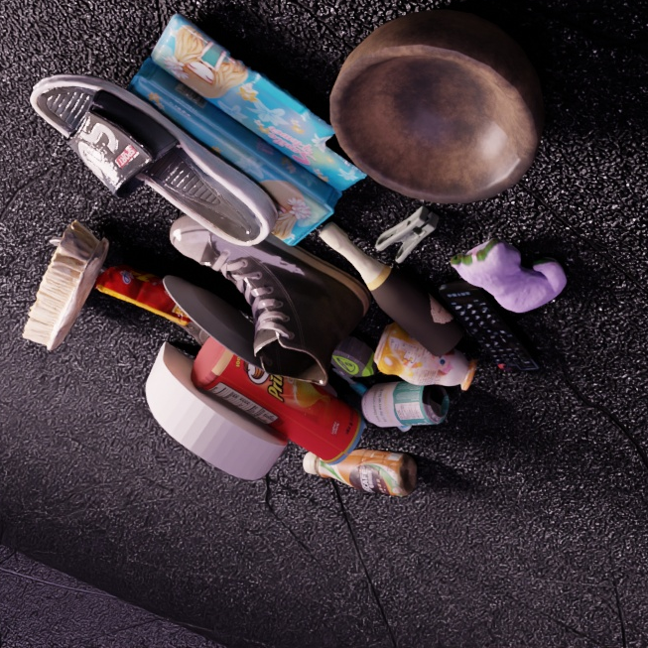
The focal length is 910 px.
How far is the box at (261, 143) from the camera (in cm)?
85.4
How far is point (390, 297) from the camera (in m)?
0.926
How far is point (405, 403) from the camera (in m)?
1.093
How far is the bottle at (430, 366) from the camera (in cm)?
101.4
